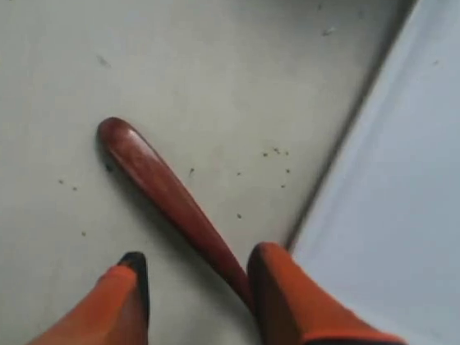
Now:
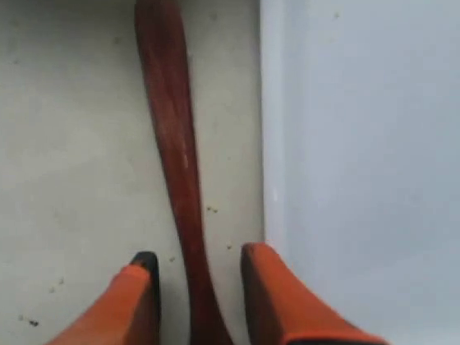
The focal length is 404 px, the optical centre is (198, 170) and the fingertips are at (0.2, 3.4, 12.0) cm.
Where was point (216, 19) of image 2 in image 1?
[361, 16]
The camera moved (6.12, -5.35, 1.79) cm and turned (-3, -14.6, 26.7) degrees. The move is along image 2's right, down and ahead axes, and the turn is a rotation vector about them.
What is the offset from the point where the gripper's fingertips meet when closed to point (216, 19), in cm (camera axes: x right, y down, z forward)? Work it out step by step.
Match in image 1: (361, 16)
Lens distortion: small
With the camera's turn undone = (361, 16) rotated by (3, 14.6, -26.7) degrees = (388, -121)
Shift in x = 388 - 216 = 172 px
Pixels from centre = 388 - 198 = 190 px
Depth = (focal length × move right - pixels from centre × move ahead) / shift = (404 × 6.12 - 190 × 1.79) / 172 = (2472.48 - 340.1) / 172 = 2132.38 / 172 = 12.4 cm
Right of the camera = (x - centre x) × depth / focal length = (216 - 198) × 12.4 / 404 = 0.6 cm
Down from the camera = (y - centre y) × depth / focal length = (19 - 170) × 12.4 / 404 = -4.6 cm
From the fingertips = (right, down, depth) - fingertips = (0.6, -4.6, 12.4) - (0.2, 3.4, 12.0) = (0.4, -8.0, 0.4) cm
Between the fingers? no
